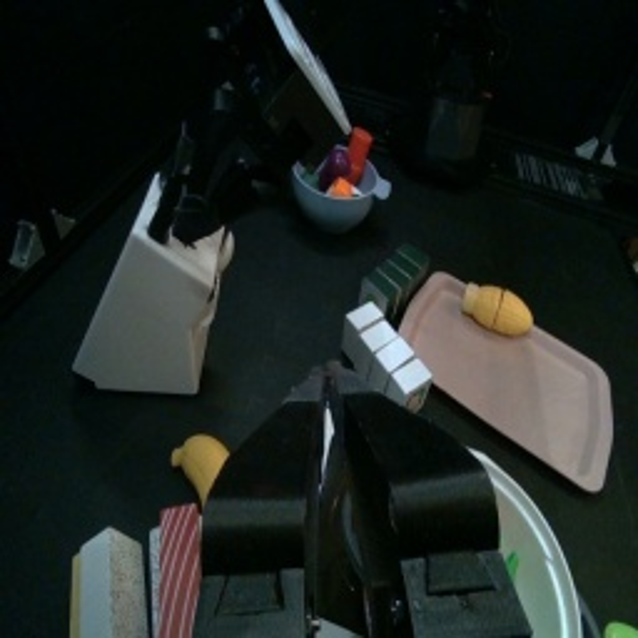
(1) which is deeper pixel (x=21, y=275) or pixel (x=340, y=255)
Solution: pixel (x=340, y=255)
(2) What's the distance from my viewpoint to pixel (x=606, y=88)? A rough figure will do.
Solution: about 71 centimetres
(3) Depth of pixel (x=135, y=372) from the viewer? A rough figure will do.
Solution: about 33 centimetres
(4) Estimate the real-world distance between pixel (x=170, y=424) and pixel (x=606, y=88). A rough figure will do.
Solution: about 85 centimetres
(5) Let me know the depth of pixel (x=100, y=380). A rough figure will do.
Solution: about 33 centimetres
(6) How much farther from the camera is pixel (x=419, y=262) than pixel (x=170, y=424)? A rough figure will do.
Solution: about 12 centimetres
